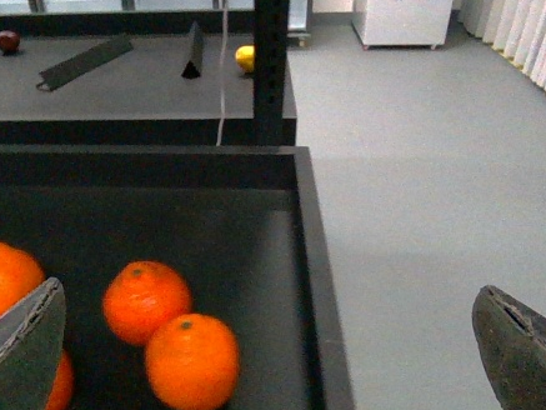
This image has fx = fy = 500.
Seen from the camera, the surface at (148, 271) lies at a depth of 554 mm.
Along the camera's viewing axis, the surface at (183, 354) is 467 mm out.
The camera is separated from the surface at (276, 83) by 807 mm.
